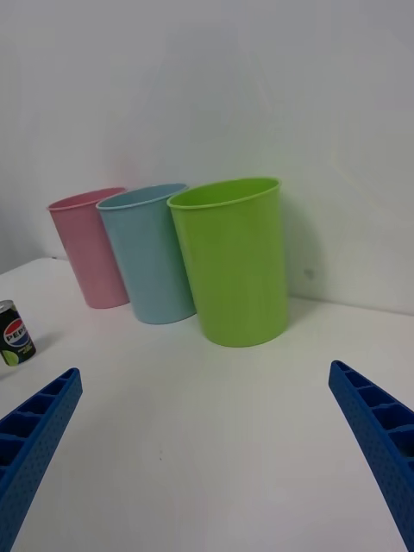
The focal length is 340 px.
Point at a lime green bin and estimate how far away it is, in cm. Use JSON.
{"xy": [232, 247], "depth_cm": 44.5}
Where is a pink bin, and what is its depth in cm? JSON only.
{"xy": [79, 225], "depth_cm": 63.4}
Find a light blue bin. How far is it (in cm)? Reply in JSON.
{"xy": [142, 236], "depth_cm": 53.8}
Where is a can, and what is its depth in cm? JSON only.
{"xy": [16, 343], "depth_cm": 57.7}
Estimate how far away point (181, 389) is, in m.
0.455
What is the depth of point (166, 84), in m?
0.577
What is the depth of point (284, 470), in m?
0.326
